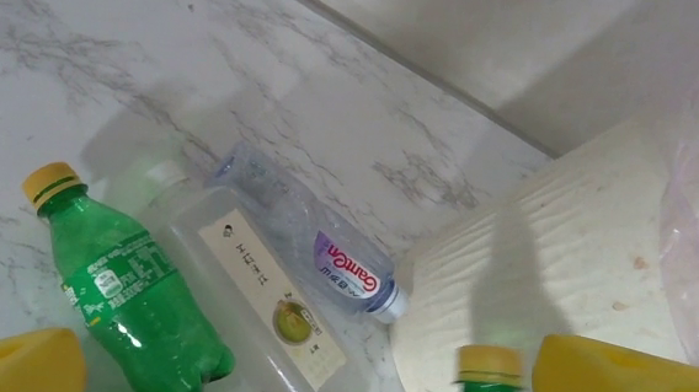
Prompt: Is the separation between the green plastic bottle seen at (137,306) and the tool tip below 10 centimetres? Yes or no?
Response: no

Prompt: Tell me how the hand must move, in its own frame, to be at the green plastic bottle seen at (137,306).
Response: left by 9.3 centimetres, down by 10.2 centimetres, forward by 12.9 centimetres

